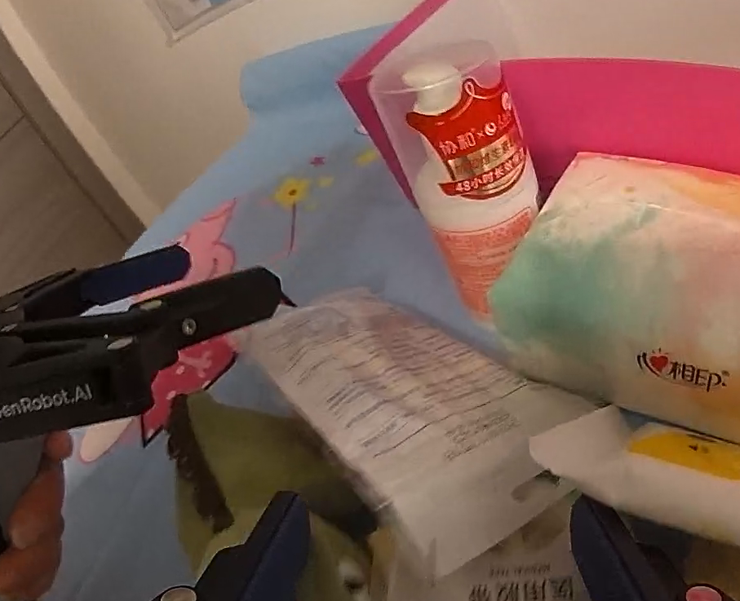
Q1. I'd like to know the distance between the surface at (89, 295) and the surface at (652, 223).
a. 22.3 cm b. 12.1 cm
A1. a

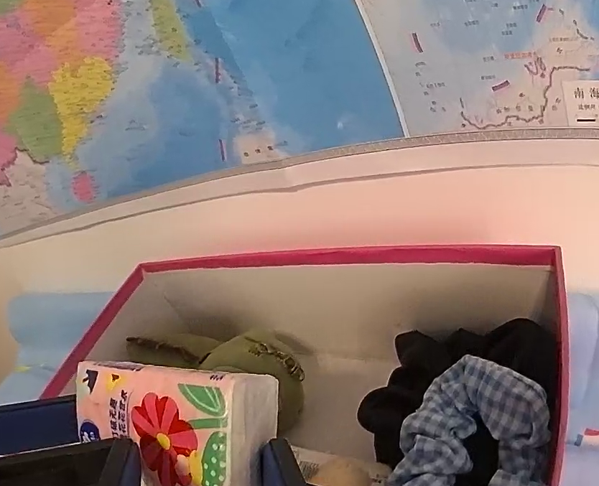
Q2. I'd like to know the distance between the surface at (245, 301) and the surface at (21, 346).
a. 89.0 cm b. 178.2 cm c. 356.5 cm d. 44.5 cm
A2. d

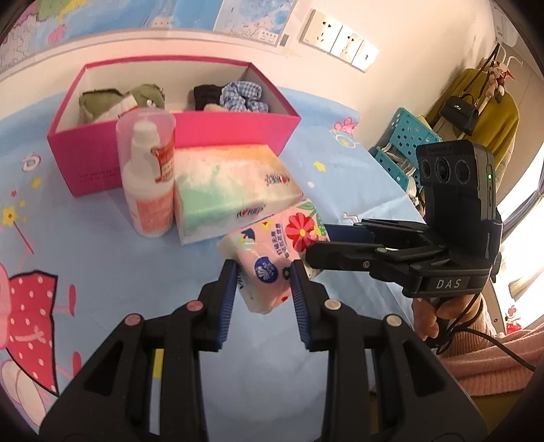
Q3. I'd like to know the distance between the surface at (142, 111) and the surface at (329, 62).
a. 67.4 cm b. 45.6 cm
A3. b

